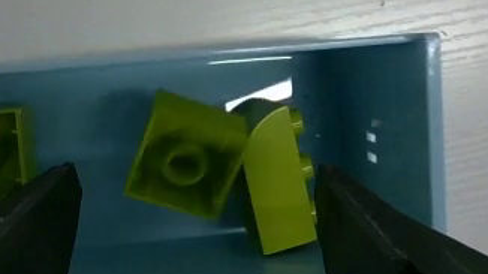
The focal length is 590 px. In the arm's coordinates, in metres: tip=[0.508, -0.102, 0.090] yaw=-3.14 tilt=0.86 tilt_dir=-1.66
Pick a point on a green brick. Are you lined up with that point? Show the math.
Green brick: pixel (187, 163)
Where the gripper would land, going straight down: (187, 162)
Offset right in the picture ≈ 0.001 m
Offset up in the picture ≈ -0.001 m
Picture right, in the arm's axes = (cos(yaw), sin(yaw)) = (cos(-3.14), sin(-3.14)) = (-1.000, -0.002)
Picture up, in the arm's axes = (-sin(yaw), cos(yaw)) = (0.002, -1.000)
Move = offset right × picture right + offset up × picture up = 0.001 × (-1.000, -0.002) + (-0.001) × (0.002, -1.000) = (-0.001, 0.001) m
Goal = tip + move = (0.508, -0.102) + (-0.001, 0.001) = (0.507, -0.101) m
Distance to move = √((-0.001)² + 0.001²) = 0.001 m
Lined up (within 0.02 m)? 0.001 < 0.02, so yes
